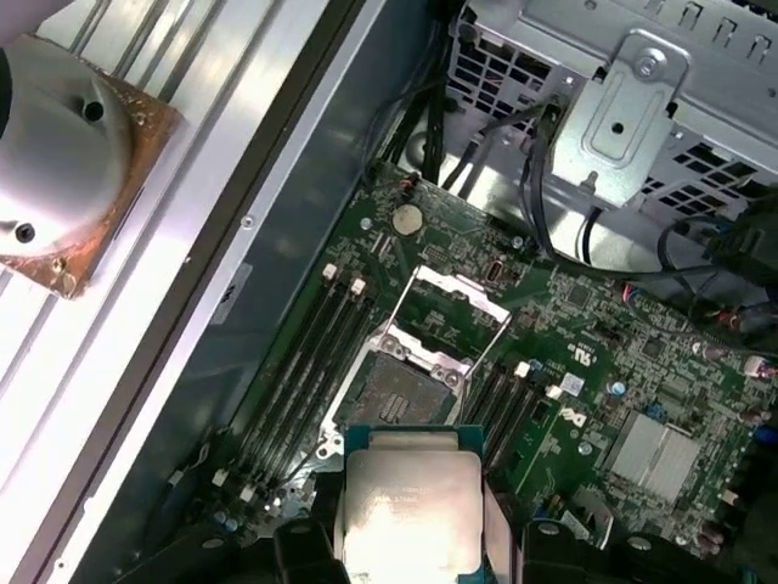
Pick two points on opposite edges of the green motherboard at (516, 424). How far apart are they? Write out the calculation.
Physical size ≈ 29.8 cm
Edges: (292, 309), (704, 520)
Size in pixels = √((704 - 292)² + (520 - 309)²) = 463 px
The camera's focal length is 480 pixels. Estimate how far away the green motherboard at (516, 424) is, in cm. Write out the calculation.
Depth = focal length · physical size / size in pixels = 480 · 29.8 / 463 = 30.9 cm
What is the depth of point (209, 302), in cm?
17.1
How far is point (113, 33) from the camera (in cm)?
35.9
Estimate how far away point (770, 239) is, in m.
0.241
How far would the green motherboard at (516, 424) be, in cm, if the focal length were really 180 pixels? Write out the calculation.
Depth = focal length · physical size / size in pixels = 180 · 29.8 / 463 = 11.6 cm
